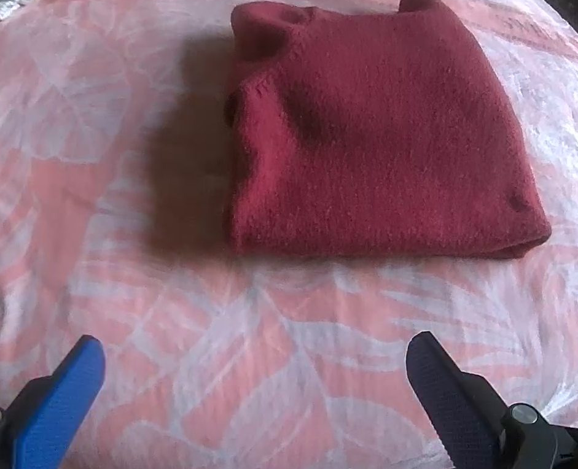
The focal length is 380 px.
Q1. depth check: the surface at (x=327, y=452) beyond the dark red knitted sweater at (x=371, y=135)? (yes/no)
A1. No.

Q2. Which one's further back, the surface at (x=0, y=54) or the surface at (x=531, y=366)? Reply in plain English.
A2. Between the surface at (x=0, y=54) and the surface at (x=531, y=366), the more distant from the lens is the surface at (x=0, y=54).

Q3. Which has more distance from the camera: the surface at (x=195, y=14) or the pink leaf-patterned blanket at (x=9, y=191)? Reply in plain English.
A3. Seen from the camera, of the pink leaf-patterned blanket at (x=9, y=191) and the surface at (x=195, y=14) the further one is the surface at (x=195, y=14).

